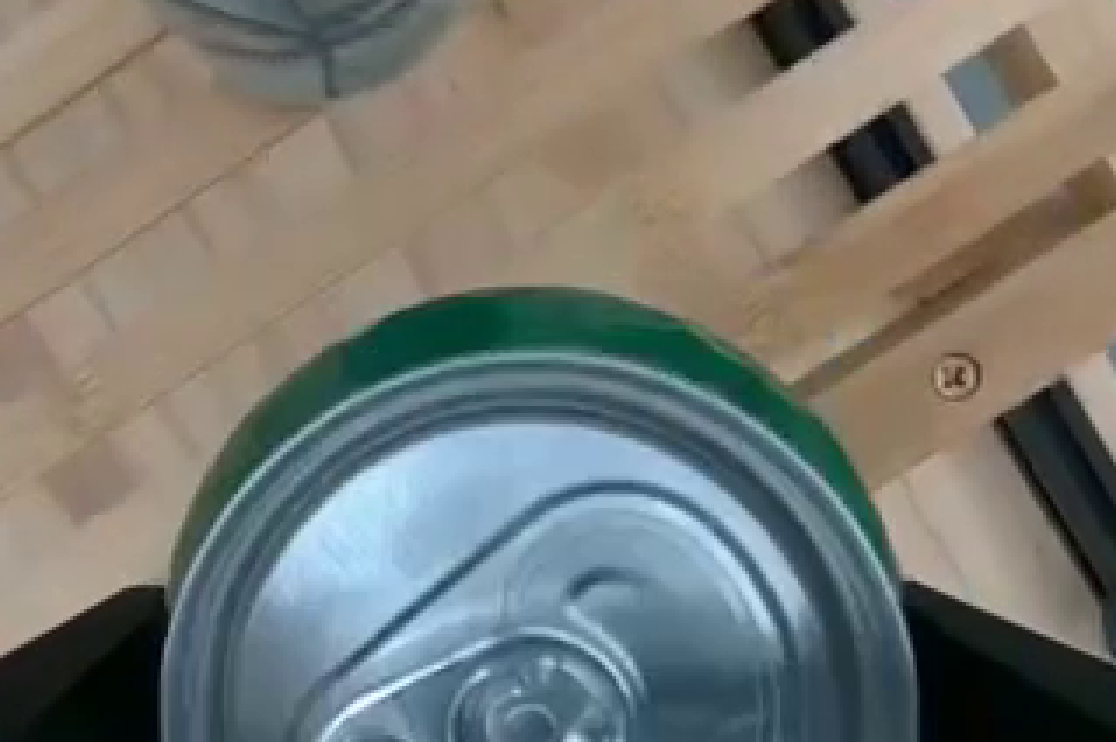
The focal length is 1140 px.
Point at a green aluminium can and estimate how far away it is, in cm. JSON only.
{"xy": [540, 673], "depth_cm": 8.4}
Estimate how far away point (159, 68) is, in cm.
20.4
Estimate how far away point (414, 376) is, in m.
0.084
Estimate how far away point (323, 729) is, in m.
0.086
